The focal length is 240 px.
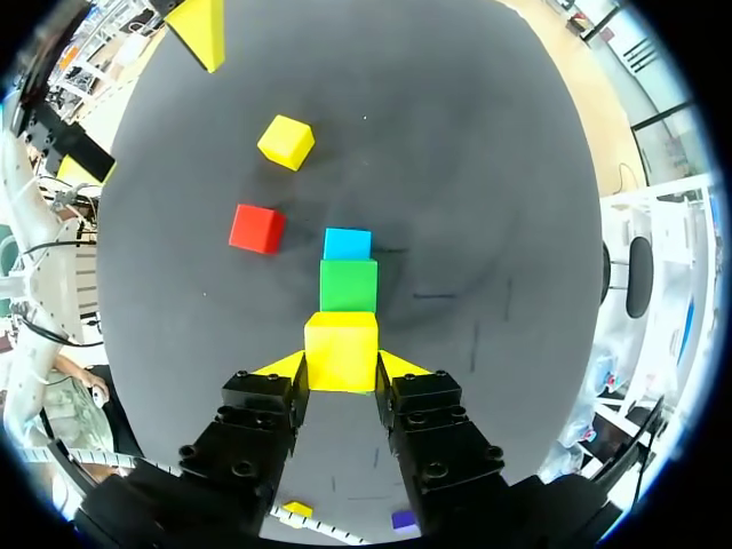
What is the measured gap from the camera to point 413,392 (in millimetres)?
64

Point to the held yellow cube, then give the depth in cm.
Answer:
(341, 350), 9.7 cm

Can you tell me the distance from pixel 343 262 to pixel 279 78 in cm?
20.5

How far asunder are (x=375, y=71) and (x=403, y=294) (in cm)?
21.3

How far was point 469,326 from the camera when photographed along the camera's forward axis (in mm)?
184

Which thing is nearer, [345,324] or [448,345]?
[345,324]

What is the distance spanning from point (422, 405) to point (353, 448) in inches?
7.52

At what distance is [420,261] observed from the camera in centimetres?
18.4

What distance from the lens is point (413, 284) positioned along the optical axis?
0.185m

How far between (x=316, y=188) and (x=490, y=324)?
7.39 inches

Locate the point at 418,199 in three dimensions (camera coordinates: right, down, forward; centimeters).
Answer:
(5.3, -5.4, 18.2)

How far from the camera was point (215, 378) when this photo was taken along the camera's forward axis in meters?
0.191

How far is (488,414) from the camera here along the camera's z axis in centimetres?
18.7

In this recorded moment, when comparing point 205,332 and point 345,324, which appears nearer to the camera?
point 345,324

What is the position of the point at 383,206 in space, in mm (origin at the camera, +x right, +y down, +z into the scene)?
(25, -47, 183)

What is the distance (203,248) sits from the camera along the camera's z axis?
187 mm

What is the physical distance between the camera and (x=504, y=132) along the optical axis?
17.6 cm
